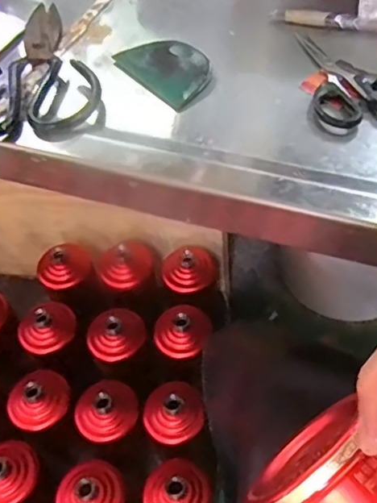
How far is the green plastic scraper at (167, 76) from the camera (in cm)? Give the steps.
Edges: (116, 53), (188, 106)
Real span ≈ 7.3 cm
Span in the image = √((188 − 116)² + (106 − 53)²) = 89 px
Focal length ≈ 550 px
Depth = focal length × real span / span in the image = 550 × 7.3 / 89 = 45.1 cm
